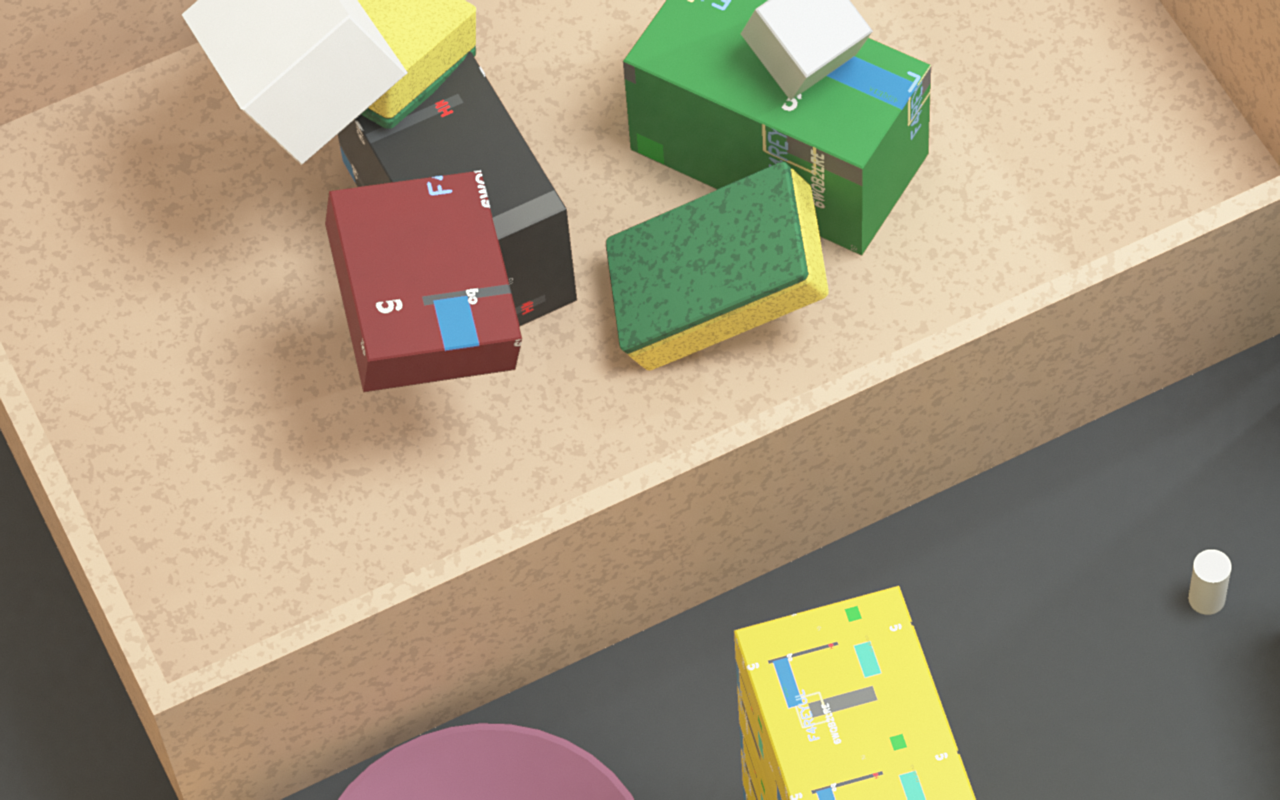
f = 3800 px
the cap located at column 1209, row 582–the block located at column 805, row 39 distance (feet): 1.0
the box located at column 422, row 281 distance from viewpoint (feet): 5.4
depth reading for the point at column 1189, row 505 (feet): 5.6
